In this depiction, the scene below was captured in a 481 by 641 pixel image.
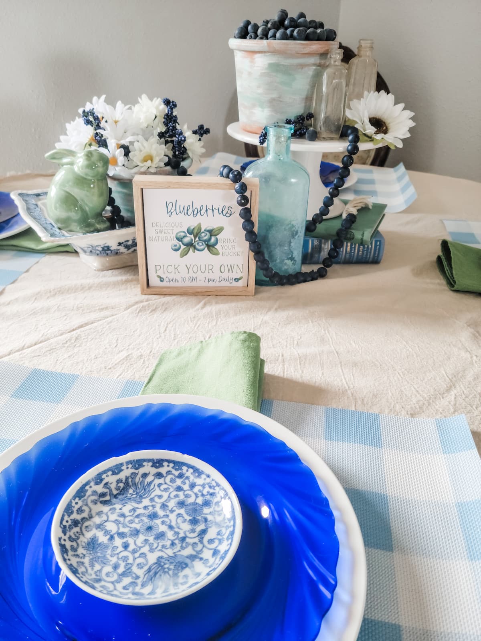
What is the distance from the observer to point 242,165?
1181mm

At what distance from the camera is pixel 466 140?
6.72 ft

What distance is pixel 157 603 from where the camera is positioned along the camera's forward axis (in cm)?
35

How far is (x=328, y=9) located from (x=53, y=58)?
111 centimetres

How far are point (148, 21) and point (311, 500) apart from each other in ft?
6.44

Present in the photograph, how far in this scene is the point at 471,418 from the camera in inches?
24.8

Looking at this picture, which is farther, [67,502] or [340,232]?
[340,232]

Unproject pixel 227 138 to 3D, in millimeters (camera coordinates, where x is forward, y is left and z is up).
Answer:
(2307, 57, 797)

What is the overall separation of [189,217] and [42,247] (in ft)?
1.14

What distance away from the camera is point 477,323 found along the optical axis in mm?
834

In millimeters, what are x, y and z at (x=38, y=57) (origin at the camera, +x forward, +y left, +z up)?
(1812, 696, 905)

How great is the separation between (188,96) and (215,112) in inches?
5.3

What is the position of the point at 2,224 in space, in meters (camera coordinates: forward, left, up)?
(1.10, 0.50, 0.20)

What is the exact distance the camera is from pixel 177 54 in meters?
2.00

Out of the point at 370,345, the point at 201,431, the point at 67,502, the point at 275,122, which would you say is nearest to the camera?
the point at 67,502

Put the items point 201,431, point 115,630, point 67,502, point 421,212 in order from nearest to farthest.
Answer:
point 115,630
point 67,502
point 201,431
point 421,212

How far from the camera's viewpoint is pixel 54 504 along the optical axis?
42 centimetres

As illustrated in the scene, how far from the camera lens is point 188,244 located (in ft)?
2.92

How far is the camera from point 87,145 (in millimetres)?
954

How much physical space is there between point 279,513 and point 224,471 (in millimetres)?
63

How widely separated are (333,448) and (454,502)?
129 millimetres

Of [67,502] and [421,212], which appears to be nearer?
[67,502]

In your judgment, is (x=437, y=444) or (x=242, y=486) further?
(x=437, y=444)
